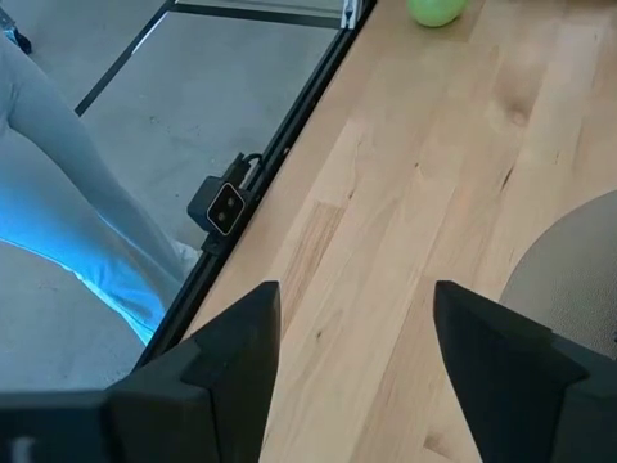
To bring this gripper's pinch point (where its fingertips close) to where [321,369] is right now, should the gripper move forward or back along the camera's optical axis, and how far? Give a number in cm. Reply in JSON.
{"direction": "forward", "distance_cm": 24.0}

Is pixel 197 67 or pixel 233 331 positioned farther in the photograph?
pixel 197 67

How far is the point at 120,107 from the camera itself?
1883 millimetres

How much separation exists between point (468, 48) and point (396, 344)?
36.0 cm

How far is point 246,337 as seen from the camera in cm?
7.4

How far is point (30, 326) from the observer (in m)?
1.38

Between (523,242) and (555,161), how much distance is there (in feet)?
0.31

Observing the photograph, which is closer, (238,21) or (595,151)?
(595,151)

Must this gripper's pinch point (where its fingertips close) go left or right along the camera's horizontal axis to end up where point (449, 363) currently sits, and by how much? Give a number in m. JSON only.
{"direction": "right", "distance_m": 0.019}

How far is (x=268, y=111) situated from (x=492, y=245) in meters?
1.40

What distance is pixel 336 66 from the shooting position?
53.2 centimetres

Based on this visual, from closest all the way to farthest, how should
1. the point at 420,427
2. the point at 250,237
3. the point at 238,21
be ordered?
the point at 420,427
the point at 250,237
the point at 238,21

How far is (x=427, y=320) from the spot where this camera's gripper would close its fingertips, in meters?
0.26

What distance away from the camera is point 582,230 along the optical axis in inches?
13.63

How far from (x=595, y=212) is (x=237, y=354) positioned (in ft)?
1.27

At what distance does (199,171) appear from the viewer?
156.8 centimetres

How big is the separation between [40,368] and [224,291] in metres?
1.21

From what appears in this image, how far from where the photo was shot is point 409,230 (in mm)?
388

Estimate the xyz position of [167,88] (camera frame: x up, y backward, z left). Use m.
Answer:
(0.641, -1.867, 0.628)

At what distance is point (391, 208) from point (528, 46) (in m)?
0.26

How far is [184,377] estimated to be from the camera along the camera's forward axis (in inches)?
2.40

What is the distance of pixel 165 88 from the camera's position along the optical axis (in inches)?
73.71

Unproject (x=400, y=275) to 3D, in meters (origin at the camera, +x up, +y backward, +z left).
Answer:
(-0.040, -0.370, -0.083)

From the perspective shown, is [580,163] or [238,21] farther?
[238,21]

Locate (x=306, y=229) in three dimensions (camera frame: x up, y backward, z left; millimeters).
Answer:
(2, -418, 1)

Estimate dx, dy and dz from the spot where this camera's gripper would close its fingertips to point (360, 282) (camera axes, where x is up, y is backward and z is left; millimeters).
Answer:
(-28, -268, -34)

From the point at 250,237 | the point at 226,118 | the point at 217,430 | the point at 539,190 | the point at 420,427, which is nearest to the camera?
the point at 217,430
